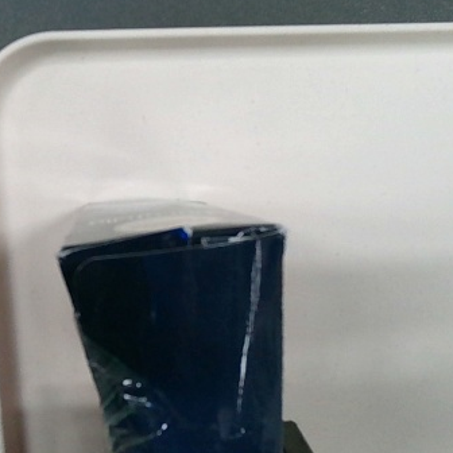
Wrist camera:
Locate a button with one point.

I can't spot any button.

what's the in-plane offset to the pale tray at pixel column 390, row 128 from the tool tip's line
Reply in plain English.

For the TCP to aim directly at the pale tray at pixel column 390, row 128, the required in-plane correction is 103mm to the right and 94mm up.

